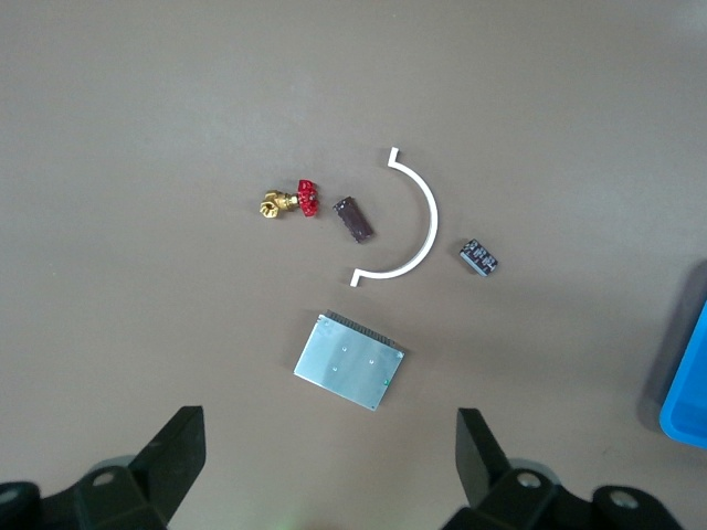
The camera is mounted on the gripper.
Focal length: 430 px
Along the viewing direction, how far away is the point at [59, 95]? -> 61.3 cm
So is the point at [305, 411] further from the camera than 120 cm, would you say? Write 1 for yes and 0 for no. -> 0
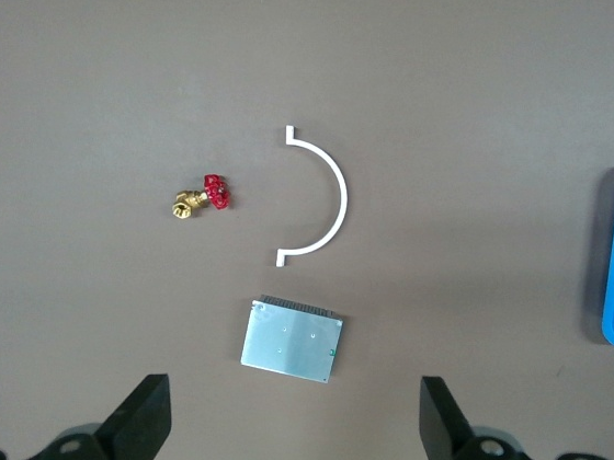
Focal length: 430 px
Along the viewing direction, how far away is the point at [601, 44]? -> 56.8 cm
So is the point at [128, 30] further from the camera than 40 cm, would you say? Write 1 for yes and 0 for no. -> 1
